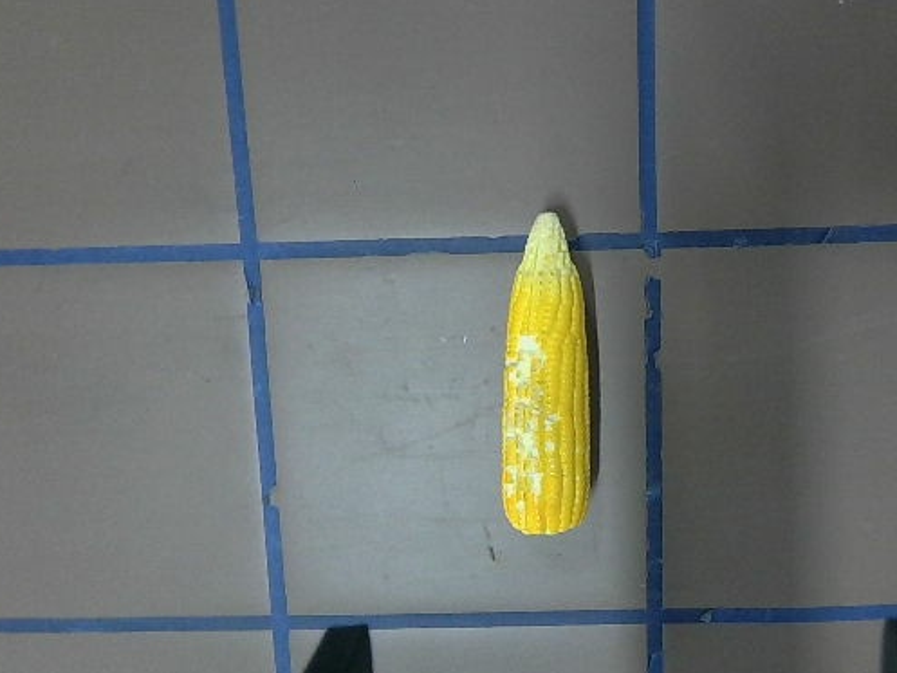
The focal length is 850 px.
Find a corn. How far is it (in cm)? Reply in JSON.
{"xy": [544, 383], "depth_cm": 46.4}
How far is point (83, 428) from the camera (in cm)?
52.4
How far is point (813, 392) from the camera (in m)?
0.514
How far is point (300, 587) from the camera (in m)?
0.545
